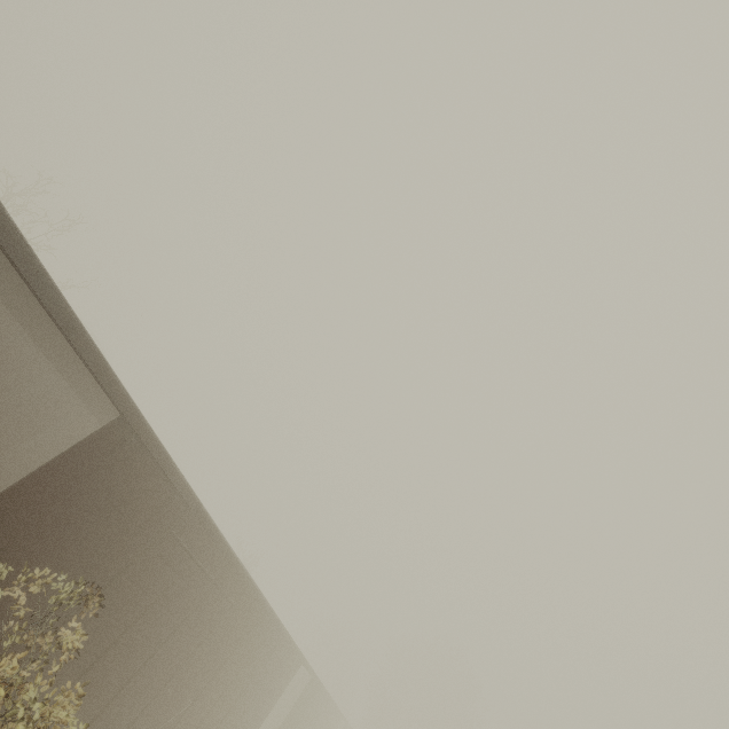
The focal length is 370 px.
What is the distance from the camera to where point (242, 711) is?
11758 millimetres

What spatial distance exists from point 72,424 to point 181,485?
354 cm

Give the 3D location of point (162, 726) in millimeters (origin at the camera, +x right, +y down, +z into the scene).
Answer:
(-4533, 8097, 8190)

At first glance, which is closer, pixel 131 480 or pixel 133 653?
pixel 131 480

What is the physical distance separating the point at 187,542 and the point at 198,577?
47.6 inches

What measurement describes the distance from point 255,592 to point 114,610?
164 inches

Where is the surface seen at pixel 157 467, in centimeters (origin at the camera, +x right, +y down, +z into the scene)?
(-325, 162, 575)

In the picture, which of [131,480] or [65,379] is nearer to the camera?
[131,480]

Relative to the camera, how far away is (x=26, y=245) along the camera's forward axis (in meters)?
3.73

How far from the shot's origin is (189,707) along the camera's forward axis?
29.6ft

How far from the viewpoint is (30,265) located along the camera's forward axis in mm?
3552

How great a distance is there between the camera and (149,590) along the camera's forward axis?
6589 millimetres

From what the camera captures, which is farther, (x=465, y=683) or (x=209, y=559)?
(x=465, y=683)

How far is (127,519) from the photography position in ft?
18.5

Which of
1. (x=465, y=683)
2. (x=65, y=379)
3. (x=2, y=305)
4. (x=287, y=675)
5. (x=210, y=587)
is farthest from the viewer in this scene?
(x=465, y=683)

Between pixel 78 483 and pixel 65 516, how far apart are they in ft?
1.59

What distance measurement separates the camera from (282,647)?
12.6 metres

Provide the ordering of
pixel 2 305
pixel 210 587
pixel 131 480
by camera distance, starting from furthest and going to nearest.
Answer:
pixel 210 587 > pixel 2 305 > pixel 131 480

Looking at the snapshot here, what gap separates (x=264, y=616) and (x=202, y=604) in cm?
337

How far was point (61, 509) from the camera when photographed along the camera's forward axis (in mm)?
4767

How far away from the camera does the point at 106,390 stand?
14.9ft
